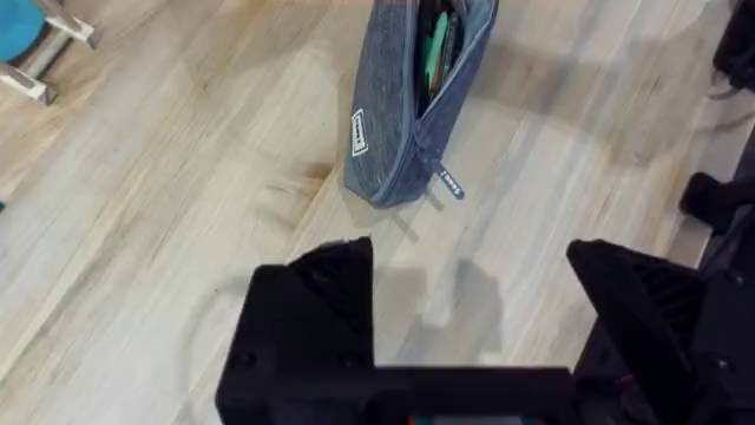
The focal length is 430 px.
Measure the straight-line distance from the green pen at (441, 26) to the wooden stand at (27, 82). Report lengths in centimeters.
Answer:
37.8 cm
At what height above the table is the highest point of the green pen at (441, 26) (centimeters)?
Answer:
3.8 cm
